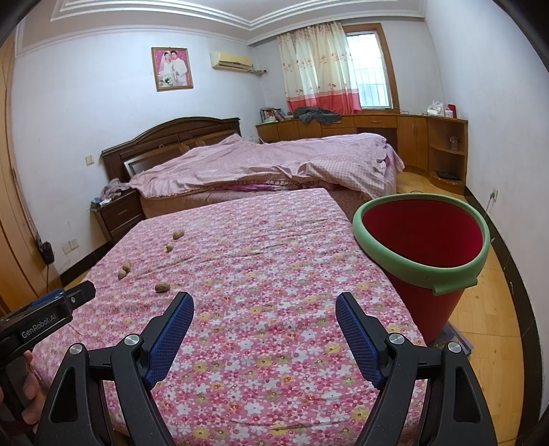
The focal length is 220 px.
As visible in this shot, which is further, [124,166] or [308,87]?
[308,87]

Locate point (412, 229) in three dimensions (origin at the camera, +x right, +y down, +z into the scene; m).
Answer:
(0.295, 0.009, 0.398)

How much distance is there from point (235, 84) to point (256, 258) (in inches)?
140.52

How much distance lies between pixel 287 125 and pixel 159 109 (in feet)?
6.537

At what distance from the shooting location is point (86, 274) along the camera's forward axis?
1.423 m

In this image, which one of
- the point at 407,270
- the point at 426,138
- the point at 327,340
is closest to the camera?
the point at 327,340

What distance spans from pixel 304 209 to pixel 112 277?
41.5 cm

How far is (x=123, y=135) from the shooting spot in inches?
67.75

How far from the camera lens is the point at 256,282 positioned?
0.270 metres

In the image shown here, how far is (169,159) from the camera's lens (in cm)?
213.5

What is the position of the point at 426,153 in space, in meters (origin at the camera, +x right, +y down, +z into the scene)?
(1.923, -0.907, 2.176)

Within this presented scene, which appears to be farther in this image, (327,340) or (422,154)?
(422,154)

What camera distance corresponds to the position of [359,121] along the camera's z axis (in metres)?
2.696

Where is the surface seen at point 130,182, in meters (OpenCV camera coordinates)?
(-1.320, -0.396, 1.680)

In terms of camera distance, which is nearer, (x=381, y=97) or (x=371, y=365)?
(x=371, y=365)

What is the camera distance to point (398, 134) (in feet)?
7.990

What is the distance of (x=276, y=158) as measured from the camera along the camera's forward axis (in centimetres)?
145.0

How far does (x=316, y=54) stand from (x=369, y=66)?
0.870 meters

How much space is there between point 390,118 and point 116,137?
3.291 metres

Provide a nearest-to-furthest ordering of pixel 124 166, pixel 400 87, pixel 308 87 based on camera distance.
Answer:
pixel 124 166, pixel 400 87, pixel 308 87

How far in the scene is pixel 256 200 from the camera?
0.559 metres

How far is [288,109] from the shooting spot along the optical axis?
3475 mm

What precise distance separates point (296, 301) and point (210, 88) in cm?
324.2
